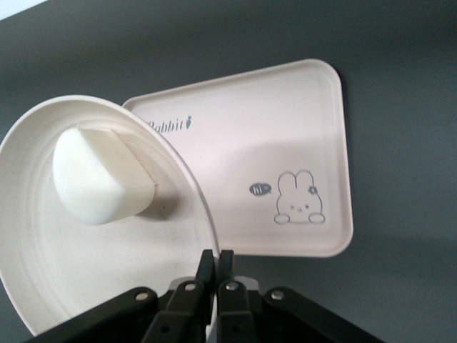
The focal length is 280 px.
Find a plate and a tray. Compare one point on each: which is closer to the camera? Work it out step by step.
Plate: pixel (93, 236), depth ≈ 21.9 cm
Tray: pixel (285, 164), depth ≈ 32.2 cm
Comparison: 21.9 < 32.2
Closer: plate
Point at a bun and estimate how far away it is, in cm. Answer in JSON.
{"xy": [101, 182], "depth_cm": 16.5}
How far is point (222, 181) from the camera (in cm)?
35.1
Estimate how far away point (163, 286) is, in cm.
20.3
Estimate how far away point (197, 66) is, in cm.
35.5
